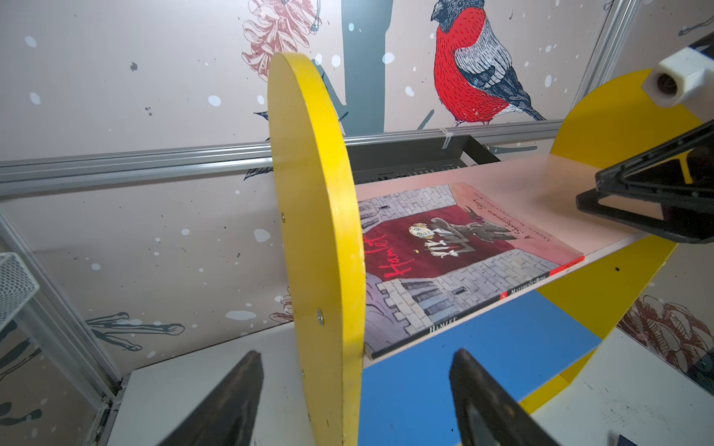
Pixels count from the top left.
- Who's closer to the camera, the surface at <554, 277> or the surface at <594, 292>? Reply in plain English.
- Looking at the surface at <554, 277> and the surface at <594, 292>, the camera sits closer to the surface at <554, 277>.
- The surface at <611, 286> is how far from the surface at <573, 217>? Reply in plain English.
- The distance separating the surface at <573, 217> and the surface at <611, 286> is roughly 29.0 cm.
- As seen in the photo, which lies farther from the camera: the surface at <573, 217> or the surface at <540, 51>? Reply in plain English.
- Comparing how far the surface at <573, 217> and the surface at <540, 51> are from the camera, the farther is the surface at <540, 51>.
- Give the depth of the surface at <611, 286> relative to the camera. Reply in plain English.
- The surface at <611, 286> is at a depth of 42.1 cm.
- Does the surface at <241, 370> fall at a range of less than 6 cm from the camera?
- No
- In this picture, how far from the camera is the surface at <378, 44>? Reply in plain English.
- The depth of the surface at <378, 44> is 45.7 cm.
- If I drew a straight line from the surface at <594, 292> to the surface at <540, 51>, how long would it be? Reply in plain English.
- The vector from the surface at <594, 292> to the surface at <540, 51> has a length of 50.1 cm.
